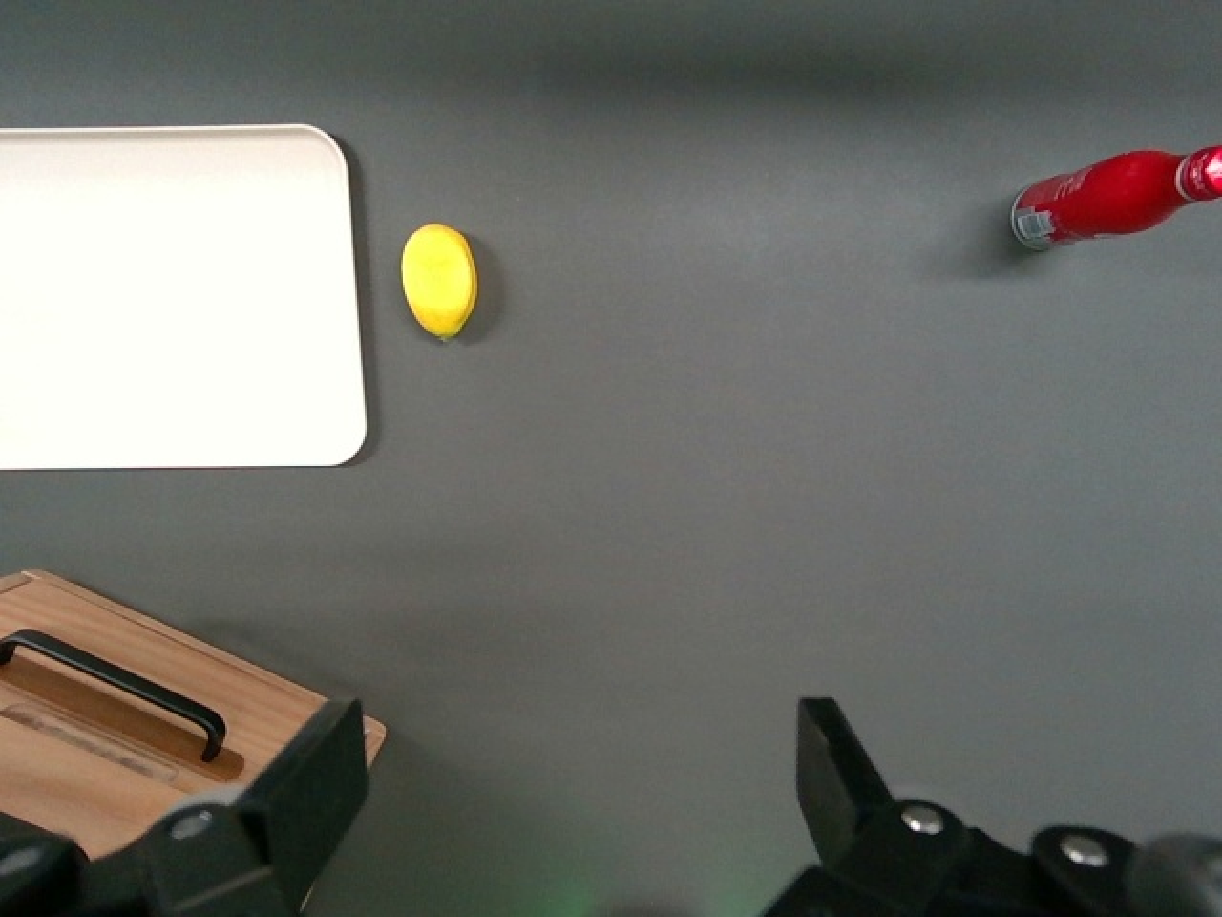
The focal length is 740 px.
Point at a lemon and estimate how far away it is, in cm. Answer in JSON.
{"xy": [440, 266], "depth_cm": 55.8}
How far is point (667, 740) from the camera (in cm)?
67.3
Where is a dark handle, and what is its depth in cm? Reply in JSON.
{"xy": [205, 717], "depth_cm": 52.8}
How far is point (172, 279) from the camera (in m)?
0.591
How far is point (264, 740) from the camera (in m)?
0.578
